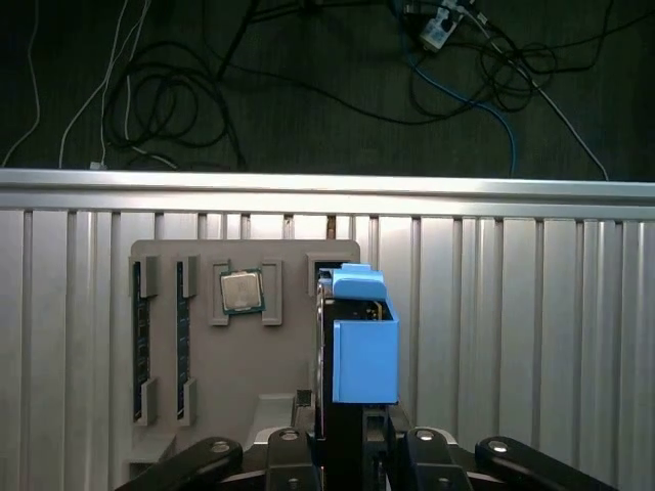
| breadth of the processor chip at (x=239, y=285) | 3.5 cm |
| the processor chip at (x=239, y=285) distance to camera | 35.5 cm |
